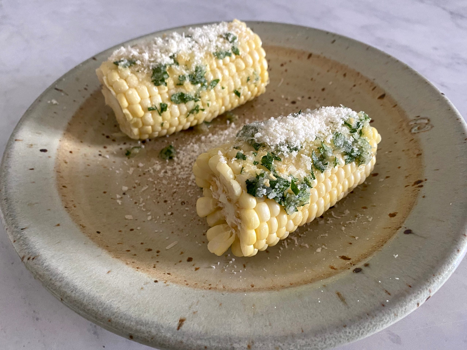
Input: open gripper how much for the half corn cob at x=281, y=175?
1) 0.055 meters
2) 0.109 meters
3) 0.027 meters
4) 0.014 meters
Output: 1
Input: What is the distance between the camera and the half corn cob at x=281, y=175?
1) 0.367 meters
2) 0.235 meters
Output: 2
